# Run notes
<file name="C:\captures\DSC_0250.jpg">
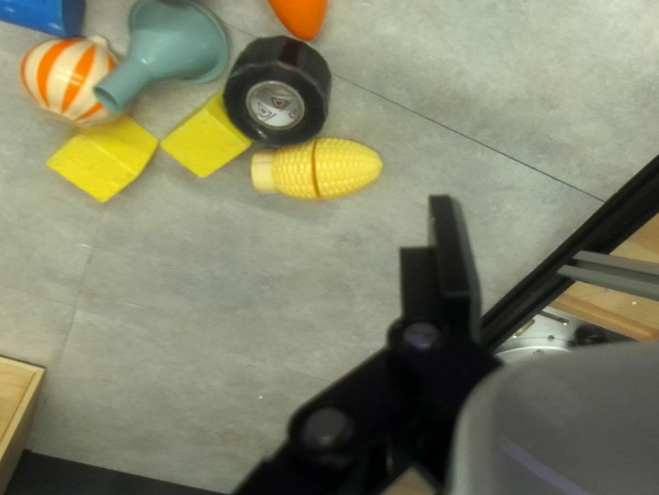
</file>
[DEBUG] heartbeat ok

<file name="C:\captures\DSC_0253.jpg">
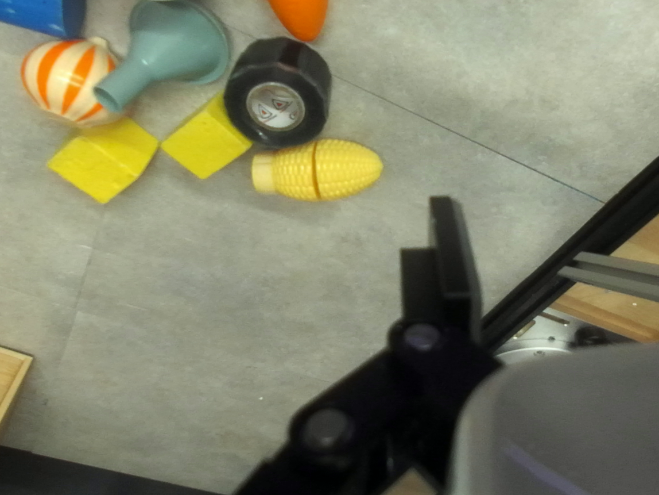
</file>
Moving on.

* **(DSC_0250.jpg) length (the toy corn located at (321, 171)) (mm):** 80
